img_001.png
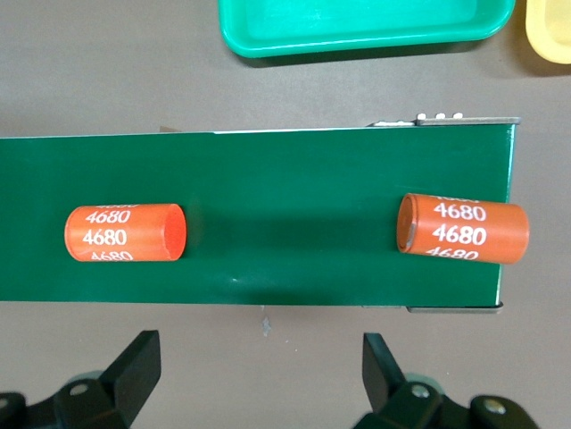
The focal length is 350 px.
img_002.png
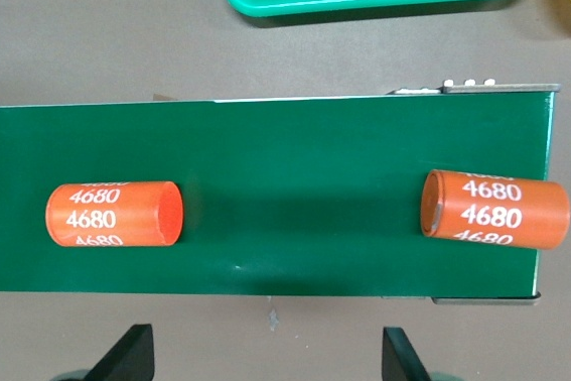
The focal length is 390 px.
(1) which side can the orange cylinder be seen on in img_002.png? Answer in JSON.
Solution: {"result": "right"}
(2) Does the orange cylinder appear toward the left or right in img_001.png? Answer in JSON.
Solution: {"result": "right"}
